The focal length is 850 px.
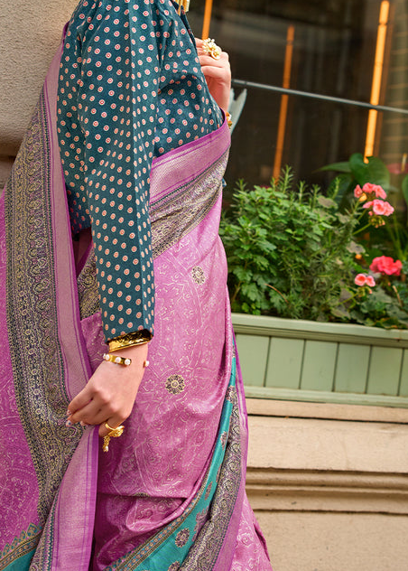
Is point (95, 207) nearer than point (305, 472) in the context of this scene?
Yes

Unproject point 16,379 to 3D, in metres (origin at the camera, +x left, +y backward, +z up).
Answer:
(0.36, -1.62, -0.18)

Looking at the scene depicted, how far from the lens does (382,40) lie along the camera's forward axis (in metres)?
4.69

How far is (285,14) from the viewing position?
4.54 metres

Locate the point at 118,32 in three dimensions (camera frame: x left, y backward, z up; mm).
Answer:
(151, -1498, 448)

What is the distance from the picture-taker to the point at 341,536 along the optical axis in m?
2.62

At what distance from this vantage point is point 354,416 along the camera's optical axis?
282 cm

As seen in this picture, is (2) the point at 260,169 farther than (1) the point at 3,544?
Yes

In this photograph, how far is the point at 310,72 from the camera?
15.2ft

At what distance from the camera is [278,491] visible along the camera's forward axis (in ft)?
8.35

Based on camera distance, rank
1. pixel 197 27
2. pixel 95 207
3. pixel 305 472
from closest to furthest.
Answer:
pixel 95 207 < pixel 305 472 < pixel 197 27

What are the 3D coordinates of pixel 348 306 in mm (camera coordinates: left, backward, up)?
(-512, -2975, -75)

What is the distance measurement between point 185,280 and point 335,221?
1662mm

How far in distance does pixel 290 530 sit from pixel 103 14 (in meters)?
1.68

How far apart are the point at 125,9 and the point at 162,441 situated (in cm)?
77

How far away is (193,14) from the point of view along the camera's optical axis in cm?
393

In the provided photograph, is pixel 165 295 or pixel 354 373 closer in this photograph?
pixel 165 295

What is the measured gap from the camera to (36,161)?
1712mm

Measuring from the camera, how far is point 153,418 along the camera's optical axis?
153 centimetres

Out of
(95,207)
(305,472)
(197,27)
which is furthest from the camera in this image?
(197,27)

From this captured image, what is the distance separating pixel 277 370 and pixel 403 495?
0.56 m

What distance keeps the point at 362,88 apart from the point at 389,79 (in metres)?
0.16

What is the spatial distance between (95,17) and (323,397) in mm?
1654
